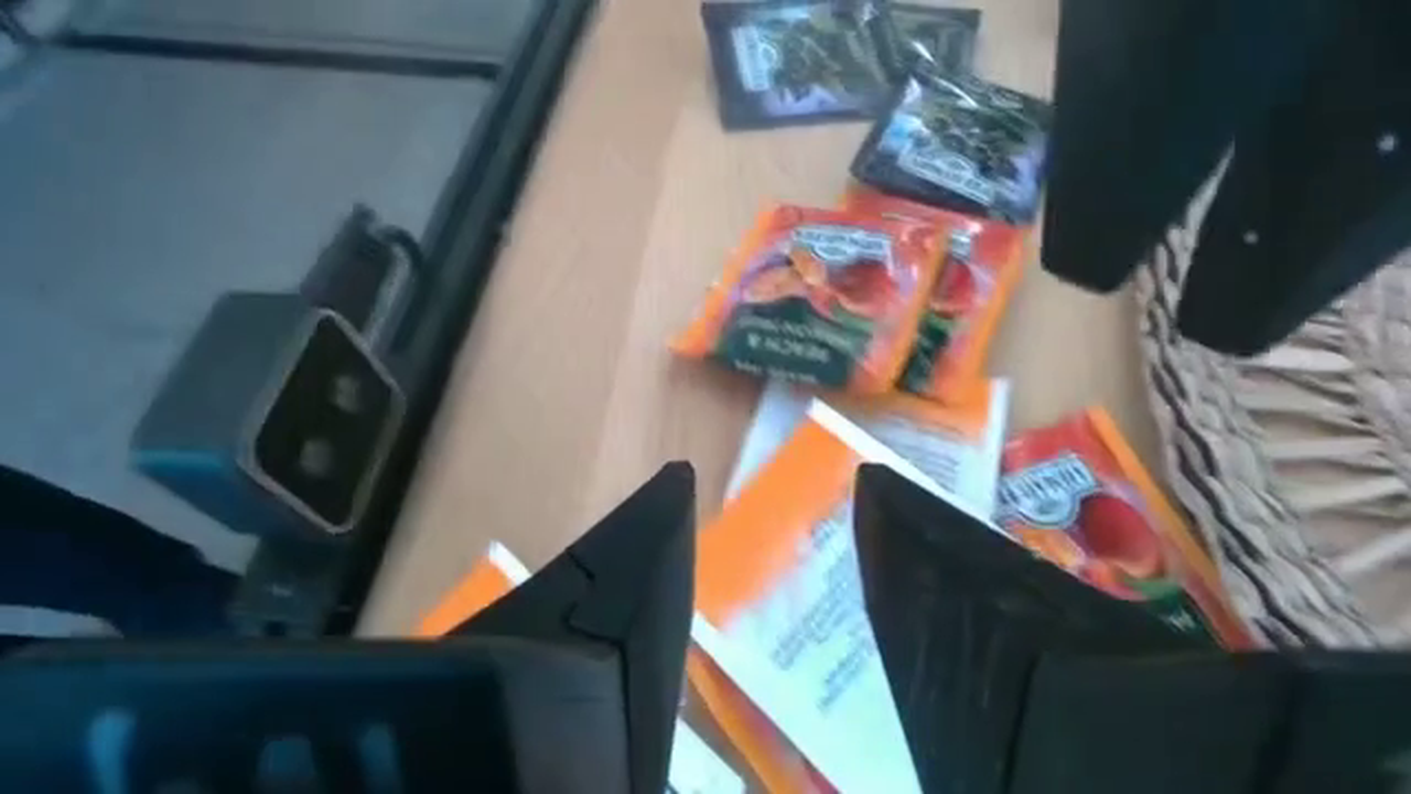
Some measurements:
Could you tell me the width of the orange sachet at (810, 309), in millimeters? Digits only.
61

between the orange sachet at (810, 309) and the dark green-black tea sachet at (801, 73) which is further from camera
dark green-black tea sachet

